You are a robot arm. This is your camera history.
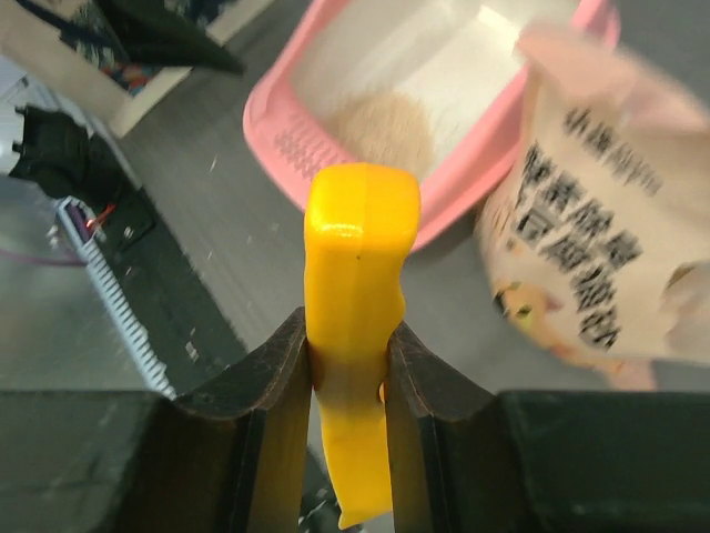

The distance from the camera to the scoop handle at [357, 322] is 10.3 cm.
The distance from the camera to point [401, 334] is 11.5 cm.
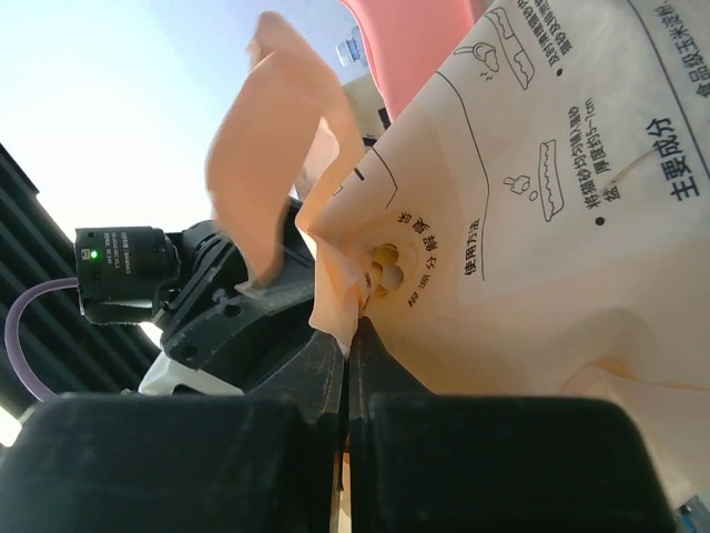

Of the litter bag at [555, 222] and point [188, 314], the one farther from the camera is point [188, 314].
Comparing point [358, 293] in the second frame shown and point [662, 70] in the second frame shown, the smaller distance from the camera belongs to point [662, 70] in the second frame shown.
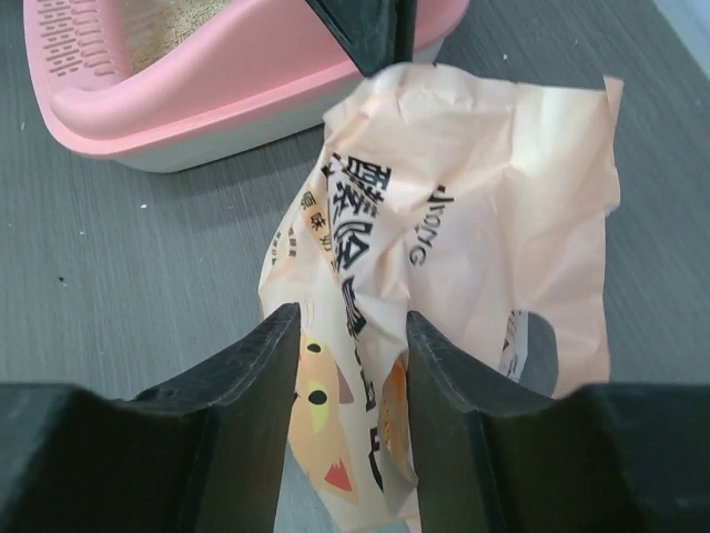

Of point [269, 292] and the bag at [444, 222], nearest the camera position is the bag at [444, 222].
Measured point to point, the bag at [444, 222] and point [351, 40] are 8.3 cm apart.
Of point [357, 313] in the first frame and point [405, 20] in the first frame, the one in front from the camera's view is point [357, 313] in the first frame.
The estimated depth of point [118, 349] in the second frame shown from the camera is 228.8 cm.
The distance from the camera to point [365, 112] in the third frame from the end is 55.1 cm.
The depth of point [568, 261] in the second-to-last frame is 11.5 cm.
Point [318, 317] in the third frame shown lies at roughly 19.7 cm from the camera.
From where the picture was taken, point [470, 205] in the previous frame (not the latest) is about 12.8 cm away.
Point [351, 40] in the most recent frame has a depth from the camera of 17.6 cm.
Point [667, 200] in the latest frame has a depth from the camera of 34.5 cm.
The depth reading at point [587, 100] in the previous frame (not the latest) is 10.9 cm.
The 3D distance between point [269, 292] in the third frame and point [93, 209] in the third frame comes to 28.2 cm.
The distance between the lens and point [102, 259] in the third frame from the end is 59.9 cm.
